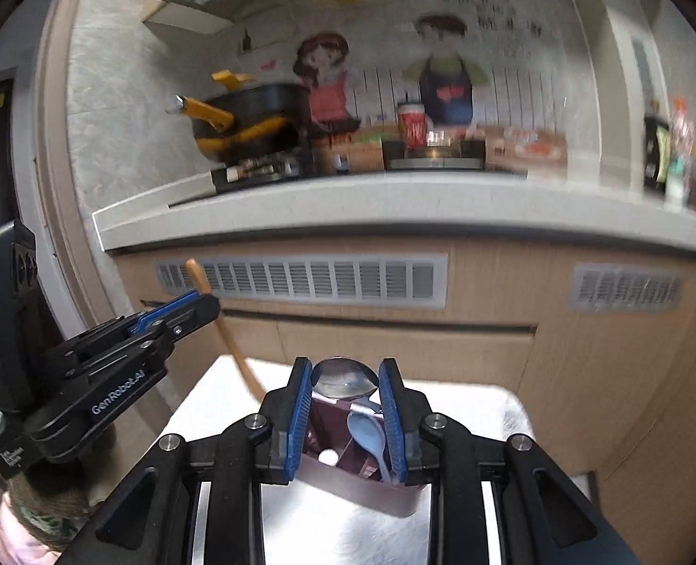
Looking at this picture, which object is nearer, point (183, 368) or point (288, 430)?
point (288, 430)

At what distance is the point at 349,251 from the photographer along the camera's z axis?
0.407 meters

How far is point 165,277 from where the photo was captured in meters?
0.552

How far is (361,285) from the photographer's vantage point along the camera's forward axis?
1.397ft

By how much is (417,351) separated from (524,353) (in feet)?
0.597

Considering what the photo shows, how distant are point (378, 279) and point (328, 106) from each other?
708mm

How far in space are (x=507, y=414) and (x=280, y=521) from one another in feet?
1.271

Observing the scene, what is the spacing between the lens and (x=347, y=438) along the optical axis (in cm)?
32.7

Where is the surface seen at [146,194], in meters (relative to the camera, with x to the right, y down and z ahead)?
(-0.589, -0.264, 0.671)

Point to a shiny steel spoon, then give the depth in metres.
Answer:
(344, 382), 0.127 metres

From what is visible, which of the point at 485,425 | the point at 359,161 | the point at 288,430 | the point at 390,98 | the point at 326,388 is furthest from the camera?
the point at 359,161

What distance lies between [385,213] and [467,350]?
0.830 feet

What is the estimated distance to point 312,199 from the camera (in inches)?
14.19

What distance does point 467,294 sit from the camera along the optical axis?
385 millimetres

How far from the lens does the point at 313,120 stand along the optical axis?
853mm

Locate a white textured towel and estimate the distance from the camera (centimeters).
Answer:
(347, 531), 24.9 centimeters

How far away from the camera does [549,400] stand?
42.1 cm

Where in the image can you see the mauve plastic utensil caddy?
(370, 483)

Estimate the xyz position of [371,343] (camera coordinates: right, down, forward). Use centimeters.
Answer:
(3.9, 10.1, 47.2)

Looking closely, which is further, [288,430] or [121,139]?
[121,139]
